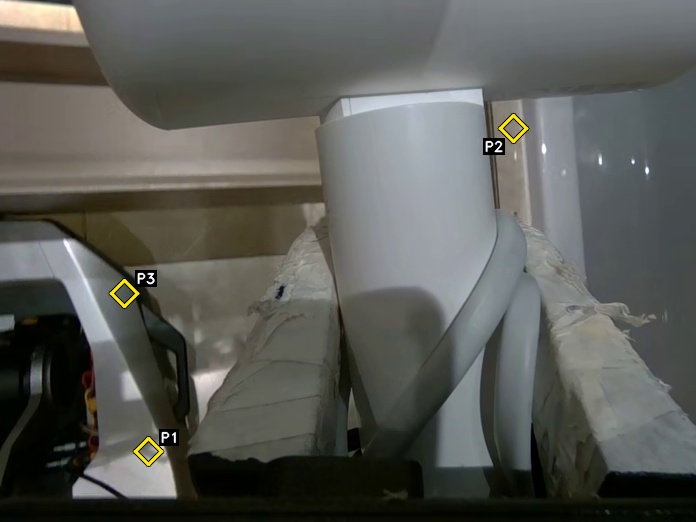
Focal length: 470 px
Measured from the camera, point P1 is 73.5 cm away.
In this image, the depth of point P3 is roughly 76.9 cm.
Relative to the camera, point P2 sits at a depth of 58.6 cm.
